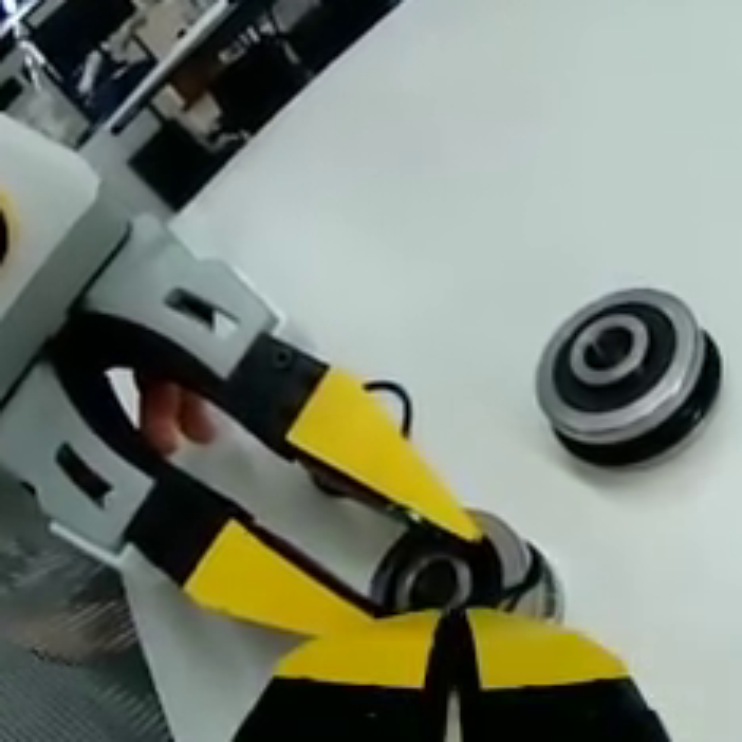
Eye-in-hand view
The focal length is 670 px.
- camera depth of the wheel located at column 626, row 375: 0.142 m
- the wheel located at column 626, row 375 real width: 0.042 m
